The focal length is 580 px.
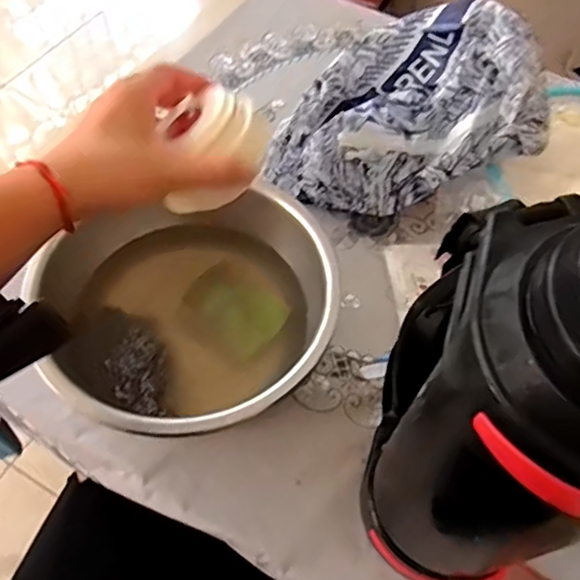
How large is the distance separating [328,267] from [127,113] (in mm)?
271

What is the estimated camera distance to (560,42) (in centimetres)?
149.7

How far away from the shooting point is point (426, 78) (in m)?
0.690

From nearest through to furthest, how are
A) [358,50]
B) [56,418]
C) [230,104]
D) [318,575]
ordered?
[230,104], [318,575], [56,418], [358,50]

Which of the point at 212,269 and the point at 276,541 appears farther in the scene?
the point at 212,269

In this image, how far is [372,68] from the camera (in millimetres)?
701

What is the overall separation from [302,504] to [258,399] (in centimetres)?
13.2

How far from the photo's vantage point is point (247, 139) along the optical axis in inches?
14.89

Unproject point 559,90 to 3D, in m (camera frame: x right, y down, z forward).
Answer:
(0.348, -0.257, 0.739)

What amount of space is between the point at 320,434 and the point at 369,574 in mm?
133

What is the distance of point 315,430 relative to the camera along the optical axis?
58.7cm

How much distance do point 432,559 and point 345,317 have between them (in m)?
0.274

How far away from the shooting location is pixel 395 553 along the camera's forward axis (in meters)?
0.500

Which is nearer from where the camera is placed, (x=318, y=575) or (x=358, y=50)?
(x=318, y=575)

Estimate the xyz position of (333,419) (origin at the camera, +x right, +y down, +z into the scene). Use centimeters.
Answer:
(4.4, 13.3, 59.3)

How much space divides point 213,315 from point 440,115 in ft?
1.123

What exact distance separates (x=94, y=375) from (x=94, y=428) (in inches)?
2.08

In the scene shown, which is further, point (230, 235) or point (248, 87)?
point (248, 87)

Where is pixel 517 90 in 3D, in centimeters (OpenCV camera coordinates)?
(21.5, -18.8, 54.1)

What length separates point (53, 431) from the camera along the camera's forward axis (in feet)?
1.948

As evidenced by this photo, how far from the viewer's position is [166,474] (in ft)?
1.837

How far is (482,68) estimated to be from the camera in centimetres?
62.3

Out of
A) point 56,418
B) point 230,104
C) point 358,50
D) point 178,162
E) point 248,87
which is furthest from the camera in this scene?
point 248,87
